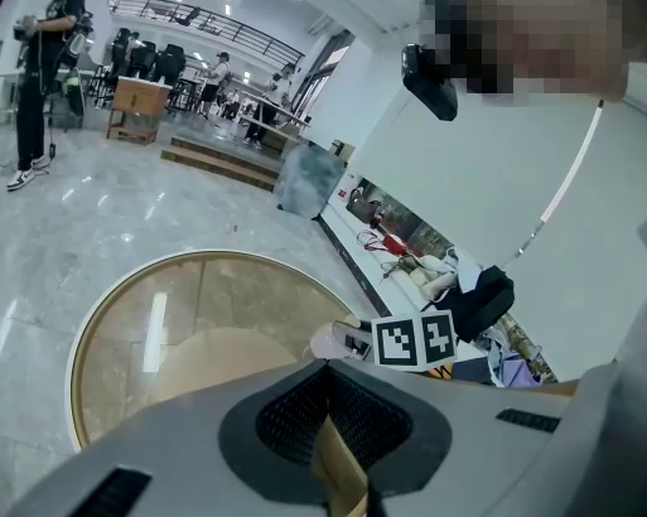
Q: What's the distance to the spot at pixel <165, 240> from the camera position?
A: 0.89 metres.
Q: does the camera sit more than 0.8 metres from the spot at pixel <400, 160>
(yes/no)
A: Yes.
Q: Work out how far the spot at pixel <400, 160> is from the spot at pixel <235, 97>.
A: 4.35 metres.
